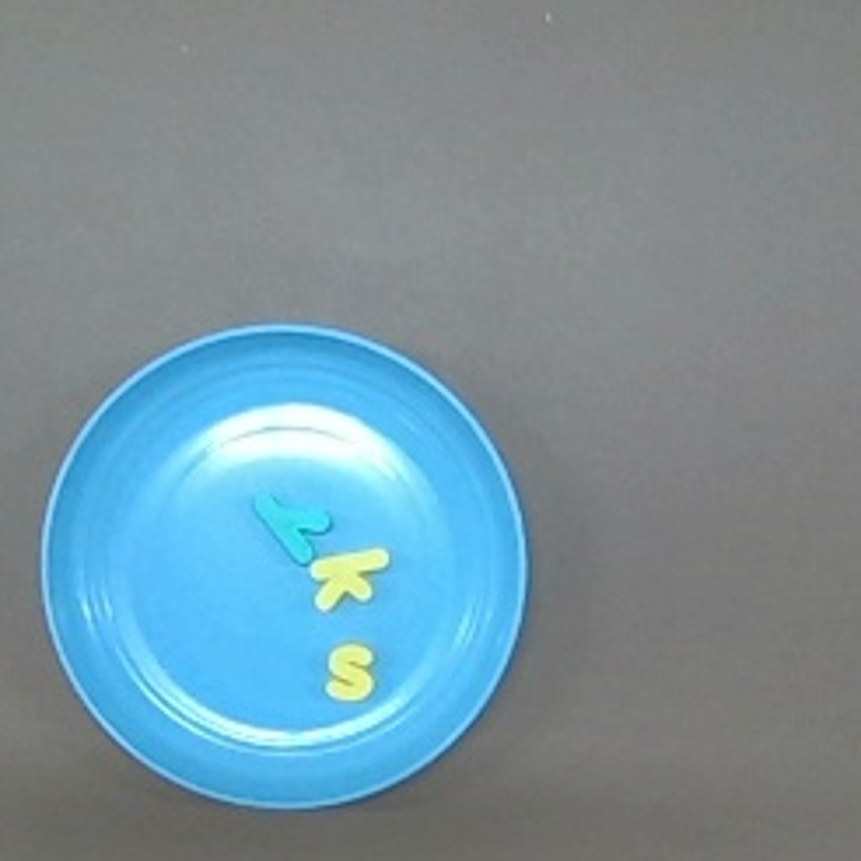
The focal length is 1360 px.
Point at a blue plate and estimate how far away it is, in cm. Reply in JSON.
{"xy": [281, 516], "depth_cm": 56.6}
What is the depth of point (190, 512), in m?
0.565
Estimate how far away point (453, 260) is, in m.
0.567
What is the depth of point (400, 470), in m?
0.568
